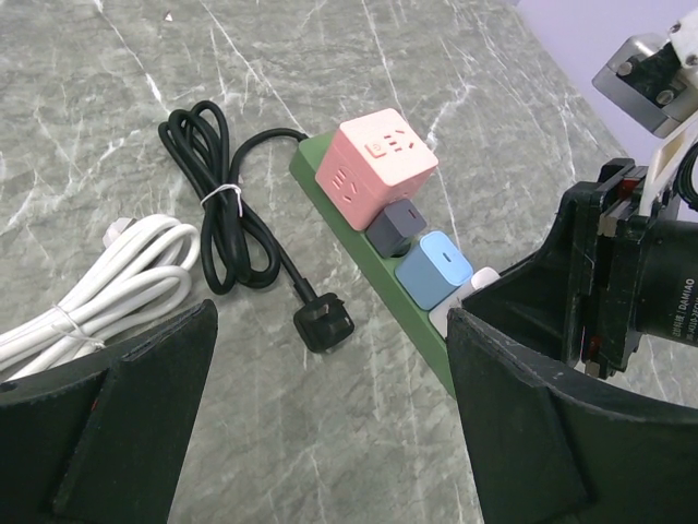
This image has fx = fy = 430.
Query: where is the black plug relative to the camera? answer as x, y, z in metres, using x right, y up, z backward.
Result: [-0.017, -0.040, -0.298]
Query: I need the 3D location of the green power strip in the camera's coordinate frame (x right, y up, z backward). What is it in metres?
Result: [0.023, -0.003, -0.339]
